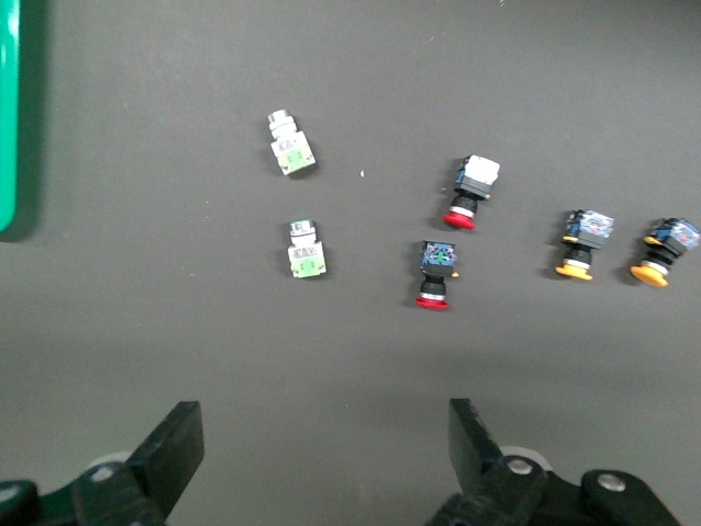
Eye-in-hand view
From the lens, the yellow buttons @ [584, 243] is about 48 cm away.
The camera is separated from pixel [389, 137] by 48 cm.
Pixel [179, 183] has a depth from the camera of 47 cm.
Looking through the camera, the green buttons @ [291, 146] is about 45 cm away.
